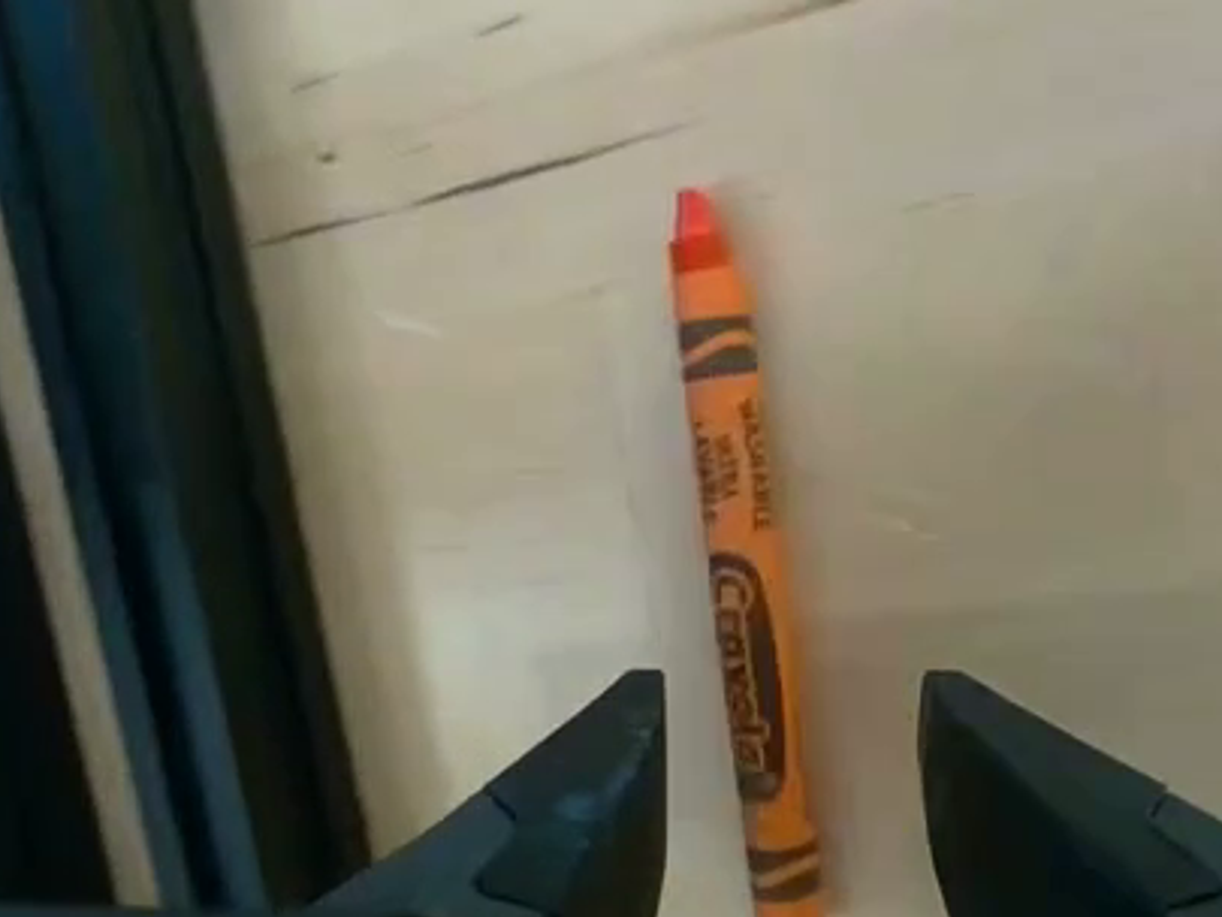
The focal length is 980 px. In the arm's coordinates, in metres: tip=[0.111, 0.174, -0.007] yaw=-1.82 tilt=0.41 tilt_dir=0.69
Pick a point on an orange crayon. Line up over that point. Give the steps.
Orange crayon: pixel (740, 604)
Where the gripper would land: (805, 721)
Offset right in the picture ≈ -0.008 m
Offset up in the picture ≈ 0.014 m
Picture right, in the arm's axes = (cos(yaw), sin(yaw)) = (cos(-1.82), sin(-1.82)) = (-0.247, -0.969)
Picture up, in the arm's axes = (-sin(yaw), cos(yaw)) = (0.969, -0.247)
Move = offset right × picture right + offset up × picture up = -0.008 × (-0.247, -0.969) + 0.014 × (0.969, -0.247) = (0.016, 0.004) m
Goal = tip + move = (0.111, 0.174) + (0.016, 0.004) = (0.127, 0.178) m
Length of the move = √(0.016² + 0.004²) = 0.016 m
Lined up before moving (within 0.02 m)? 0.016 < 0.02, so yes
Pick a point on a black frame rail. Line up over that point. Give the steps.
Black frame rail: pixel (76, 453)
Where the gripper would land: (805, 721)
Offset right in the picture ≈ -0.094 m
Offset up in the picture ≈ 0.031 m
Picture right, in the arm's axes = (cos(yaw), sin(yaw)) = (cos(-1.82), sin(-1.82)) = (-0.247, -0.969)
Picture up, in the arm's axes = (-sin(yaw), cos(yaw)) = (0.969, -0.247)
Move = offset right × picture right + offset up × picture up = -0.094 × (-0.247, -0.969) + 0.031 × (0.969, -0.247) = (0.053, 0.083) m
Goal = tip + move = (0.111, 0.174) + (0.053, 0.083) = (0.164, 0.257) m
Length of the move = √(0.053² + 0.083²) = 0.098 m
Lined up before moving (within 0.02 m)? 0.098 ≥ 0.02, so no
